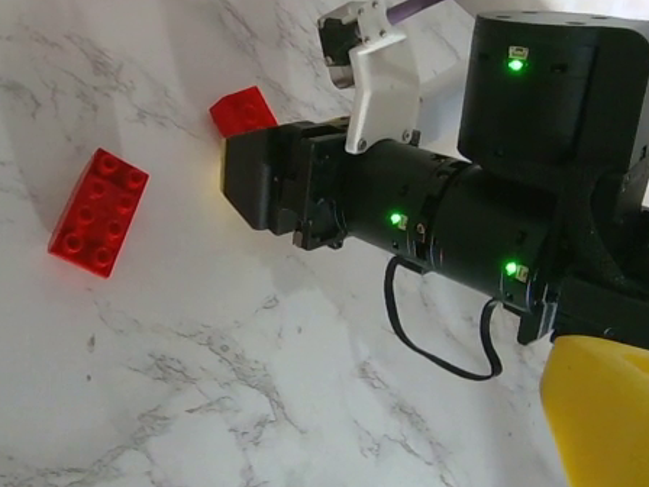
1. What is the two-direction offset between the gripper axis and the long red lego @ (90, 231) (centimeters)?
Left by 8.4 centimeters and down by 8.7 centimeters.
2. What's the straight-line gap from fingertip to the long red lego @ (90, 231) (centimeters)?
20.5 centimeters.
